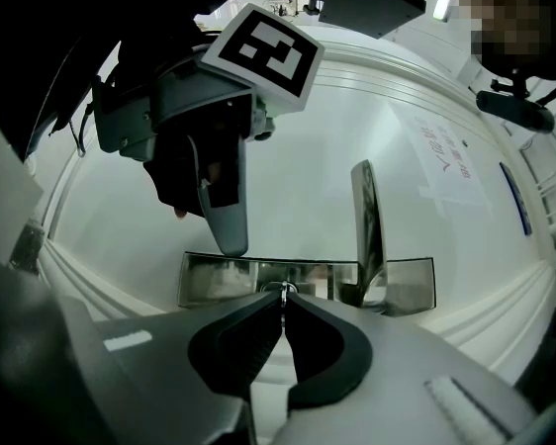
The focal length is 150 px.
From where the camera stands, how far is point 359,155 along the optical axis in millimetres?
209

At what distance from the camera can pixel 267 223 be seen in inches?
7.42

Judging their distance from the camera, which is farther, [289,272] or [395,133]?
[395,133]

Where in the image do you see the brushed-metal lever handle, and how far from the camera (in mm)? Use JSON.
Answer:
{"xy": [367, 227], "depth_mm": 111}

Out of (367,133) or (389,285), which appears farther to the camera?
(367,133)

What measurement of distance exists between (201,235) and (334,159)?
22.4 centimetres

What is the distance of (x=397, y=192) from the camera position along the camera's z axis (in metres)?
0.183

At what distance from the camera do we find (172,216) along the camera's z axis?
8.09 inches

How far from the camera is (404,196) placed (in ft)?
0.588

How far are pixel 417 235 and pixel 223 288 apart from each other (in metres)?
0.265

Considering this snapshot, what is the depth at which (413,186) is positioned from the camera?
0.183m

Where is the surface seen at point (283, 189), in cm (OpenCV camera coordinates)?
(0.7, -4.6, 20.2)

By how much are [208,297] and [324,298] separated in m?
0.129

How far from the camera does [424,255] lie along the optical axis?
0.149 meters

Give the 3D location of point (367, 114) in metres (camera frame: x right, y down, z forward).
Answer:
(0.189, -0.235, 0.244)

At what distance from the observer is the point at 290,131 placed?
0.238 meters

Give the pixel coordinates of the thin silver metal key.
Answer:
[285,291]

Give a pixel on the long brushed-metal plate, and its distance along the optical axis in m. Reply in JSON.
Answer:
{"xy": [214, 278], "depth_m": 0.163}

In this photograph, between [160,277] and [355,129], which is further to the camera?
[355,129]

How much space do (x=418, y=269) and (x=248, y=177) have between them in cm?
26.9
